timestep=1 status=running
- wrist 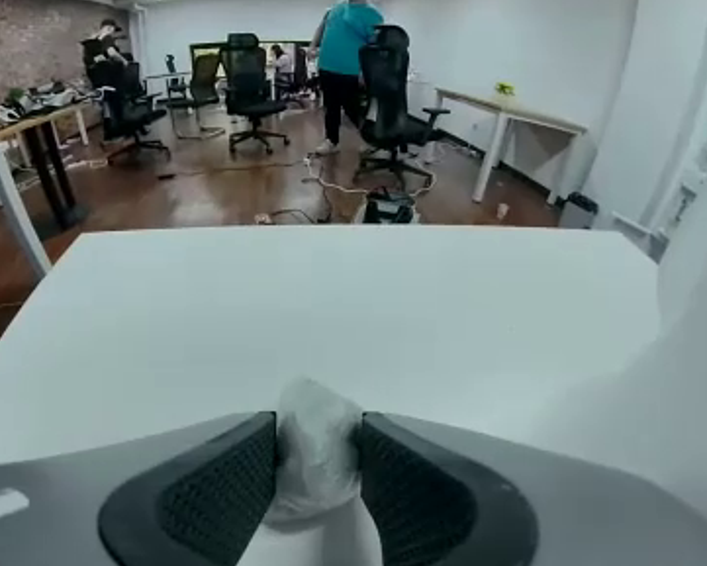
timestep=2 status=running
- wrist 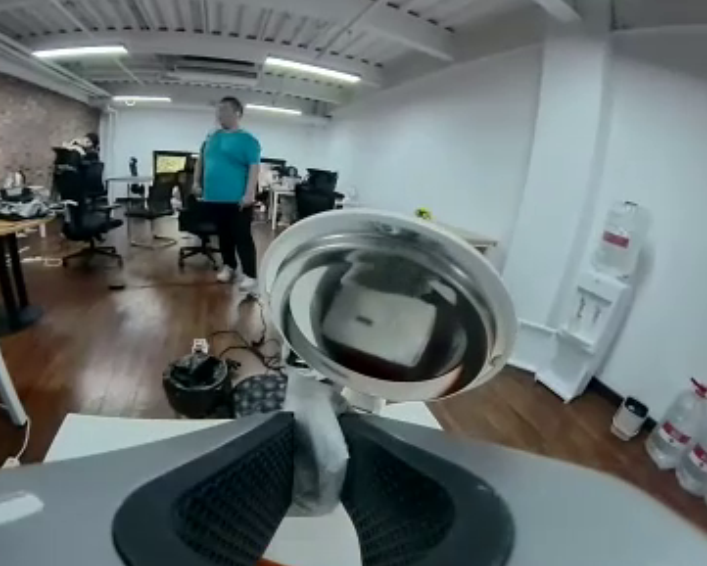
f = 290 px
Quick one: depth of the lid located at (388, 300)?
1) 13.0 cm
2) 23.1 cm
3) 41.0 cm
1) 13.0 cm
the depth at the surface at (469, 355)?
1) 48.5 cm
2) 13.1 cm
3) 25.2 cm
2) 13.1 cm
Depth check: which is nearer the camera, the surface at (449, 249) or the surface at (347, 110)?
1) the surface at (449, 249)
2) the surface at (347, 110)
1) the surface at (449, 249)
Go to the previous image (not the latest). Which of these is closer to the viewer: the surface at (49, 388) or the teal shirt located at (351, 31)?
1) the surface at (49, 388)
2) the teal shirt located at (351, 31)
1) the surface at (49, 388)
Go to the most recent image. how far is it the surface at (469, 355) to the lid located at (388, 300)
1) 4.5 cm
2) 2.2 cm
1) 4.5 cm
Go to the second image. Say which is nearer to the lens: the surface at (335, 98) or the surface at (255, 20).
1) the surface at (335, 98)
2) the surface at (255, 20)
2) the surface at (255, 20)
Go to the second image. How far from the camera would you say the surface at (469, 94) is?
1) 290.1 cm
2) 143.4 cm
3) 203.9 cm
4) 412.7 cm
1) 290.1 cm
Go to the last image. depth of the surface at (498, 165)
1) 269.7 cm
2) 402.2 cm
1) 269.7 cm
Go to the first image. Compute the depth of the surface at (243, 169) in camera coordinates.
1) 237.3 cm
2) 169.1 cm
1) 237.3 cm
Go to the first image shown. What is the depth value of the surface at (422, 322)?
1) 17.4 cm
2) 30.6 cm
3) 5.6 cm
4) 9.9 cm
1) 17.4 cm
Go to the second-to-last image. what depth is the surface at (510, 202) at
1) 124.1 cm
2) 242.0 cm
2) 242.0 cm
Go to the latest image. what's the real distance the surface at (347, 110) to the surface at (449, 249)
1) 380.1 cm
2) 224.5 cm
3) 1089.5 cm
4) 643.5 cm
4) 643.5 cm
